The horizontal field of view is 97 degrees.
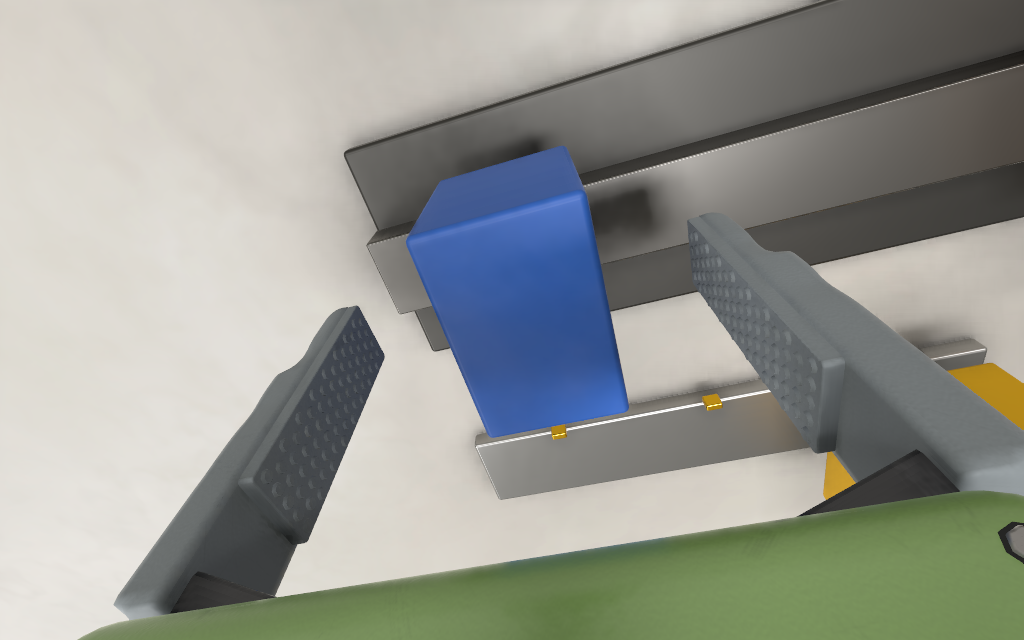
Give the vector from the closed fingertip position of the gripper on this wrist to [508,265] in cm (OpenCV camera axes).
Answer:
(-0.4, -0.5, -3.3)

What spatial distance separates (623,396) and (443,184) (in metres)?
0.087

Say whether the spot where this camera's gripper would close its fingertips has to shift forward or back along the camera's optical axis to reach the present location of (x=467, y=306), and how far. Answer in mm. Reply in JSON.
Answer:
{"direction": "back", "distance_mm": 27}

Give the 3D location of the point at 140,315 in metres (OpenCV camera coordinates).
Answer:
(-0.186, -0.002, 0.229)

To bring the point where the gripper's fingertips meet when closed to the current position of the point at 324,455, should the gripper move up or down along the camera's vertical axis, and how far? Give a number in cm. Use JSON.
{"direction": "down", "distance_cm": 4.2}

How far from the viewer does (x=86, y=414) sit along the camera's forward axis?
0.265 meters

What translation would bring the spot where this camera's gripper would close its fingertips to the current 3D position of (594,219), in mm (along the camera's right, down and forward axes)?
(28, -30, 28)

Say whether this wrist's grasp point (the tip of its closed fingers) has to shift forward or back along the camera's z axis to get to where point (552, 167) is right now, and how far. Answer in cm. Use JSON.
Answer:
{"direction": "back", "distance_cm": 1.9}

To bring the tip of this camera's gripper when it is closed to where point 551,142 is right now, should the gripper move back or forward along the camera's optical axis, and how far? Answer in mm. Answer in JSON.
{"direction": "forward", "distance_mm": 29}

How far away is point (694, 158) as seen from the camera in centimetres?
16.2

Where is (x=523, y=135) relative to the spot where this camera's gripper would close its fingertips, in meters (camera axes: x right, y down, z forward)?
(0.001, -0.062, 0.028)

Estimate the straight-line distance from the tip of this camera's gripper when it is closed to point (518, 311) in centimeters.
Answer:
2.7

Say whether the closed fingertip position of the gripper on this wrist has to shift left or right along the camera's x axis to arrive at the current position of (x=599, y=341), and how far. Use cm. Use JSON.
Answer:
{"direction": "right", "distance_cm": 2.0}

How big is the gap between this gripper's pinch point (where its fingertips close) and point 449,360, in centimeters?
10.5

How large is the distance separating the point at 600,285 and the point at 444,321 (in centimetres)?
4.2

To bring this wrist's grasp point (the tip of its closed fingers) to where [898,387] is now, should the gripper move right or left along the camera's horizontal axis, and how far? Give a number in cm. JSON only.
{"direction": "right", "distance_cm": 5.1}

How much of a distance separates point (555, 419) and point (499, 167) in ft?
0.267

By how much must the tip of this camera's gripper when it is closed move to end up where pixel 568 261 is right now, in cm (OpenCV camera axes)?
(1.1, -0.6, -3.4)

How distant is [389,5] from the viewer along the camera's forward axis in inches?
6.30

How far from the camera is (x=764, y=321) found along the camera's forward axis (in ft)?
0.305
